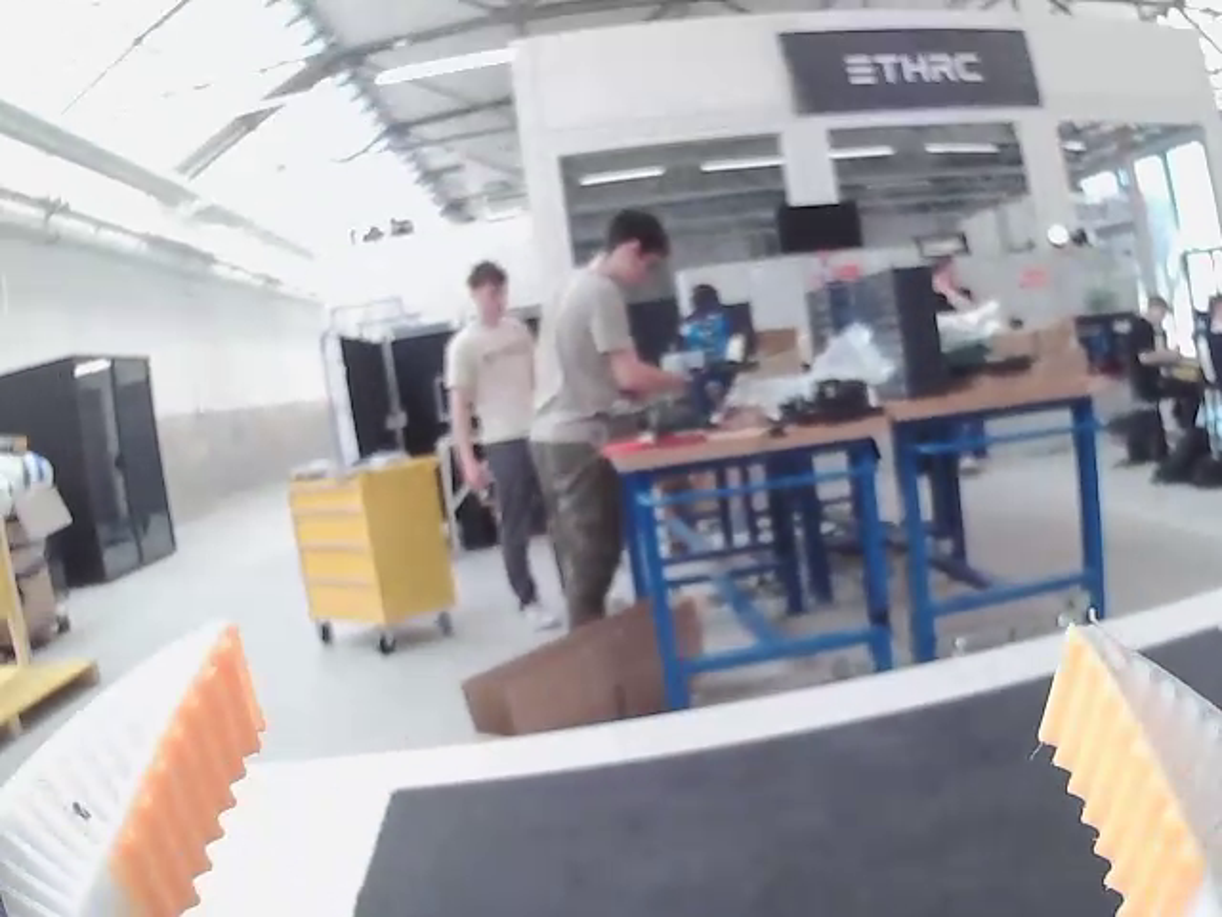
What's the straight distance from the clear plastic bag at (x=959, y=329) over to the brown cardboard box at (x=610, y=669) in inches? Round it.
about 65 in
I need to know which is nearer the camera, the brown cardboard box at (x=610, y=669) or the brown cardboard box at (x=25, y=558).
the brown cardboard box at (x=610, y=669)
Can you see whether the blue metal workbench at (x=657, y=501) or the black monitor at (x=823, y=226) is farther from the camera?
the black monitor
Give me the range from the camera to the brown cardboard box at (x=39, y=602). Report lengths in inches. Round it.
about 215 in
